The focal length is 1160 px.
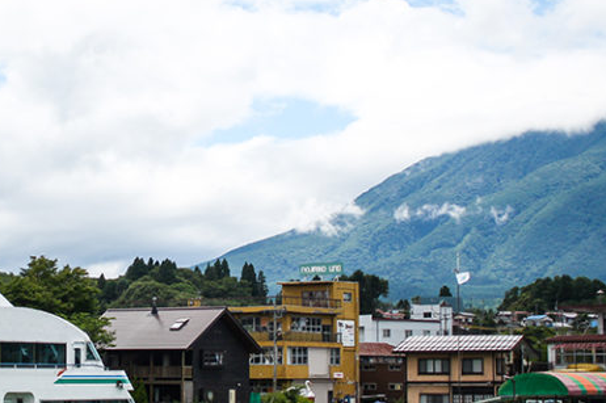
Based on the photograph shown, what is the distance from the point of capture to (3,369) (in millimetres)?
41970

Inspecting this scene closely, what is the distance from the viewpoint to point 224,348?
77.3 m

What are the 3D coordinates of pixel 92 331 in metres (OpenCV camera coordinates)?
(-12.00, 7.45, 65.74)

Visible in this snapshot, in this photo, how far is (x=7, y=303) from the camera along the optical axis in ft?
143

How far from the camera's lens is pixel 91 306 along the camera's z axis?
6910cm

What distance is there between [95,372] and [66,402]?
5.81ft

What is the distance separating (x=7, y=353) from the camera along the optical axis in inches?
1673

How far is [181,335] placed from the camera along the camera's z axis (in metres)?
75.0

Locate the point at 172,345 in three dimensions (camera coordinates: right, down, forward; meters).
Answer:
(-8.27, 9.16, 73.49)

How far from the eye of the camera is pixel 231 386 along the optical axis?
77640mm

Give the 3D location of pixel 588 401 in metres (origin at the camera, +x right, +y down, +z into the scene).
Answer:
(19.05, 13.45, 81.89)

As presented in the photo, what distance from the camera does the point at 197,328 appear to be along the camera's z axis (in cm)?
7529

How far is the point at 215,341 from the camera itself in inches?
3002
